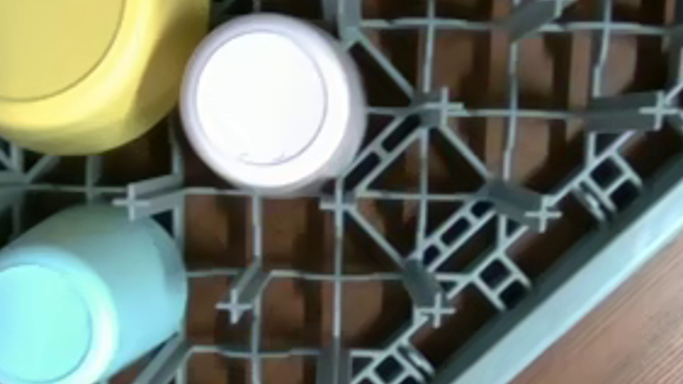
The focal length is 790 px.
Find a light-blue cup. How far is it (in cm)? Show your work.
Pixel: (74, 297)
Endpoints: (31, 232), (117, 370)
Apparent size = sqrt((117 - 31)^2 + (370 - 232)^2) = 163 px
True size ≈ 5.9 cm
Distance = focal length * true size / apparent size = 790 * 5.9 / 163 = 28.6 cm
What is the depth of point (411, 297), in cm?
36.0
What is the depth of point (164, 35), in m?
0.29
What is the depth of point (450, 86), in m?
0.36
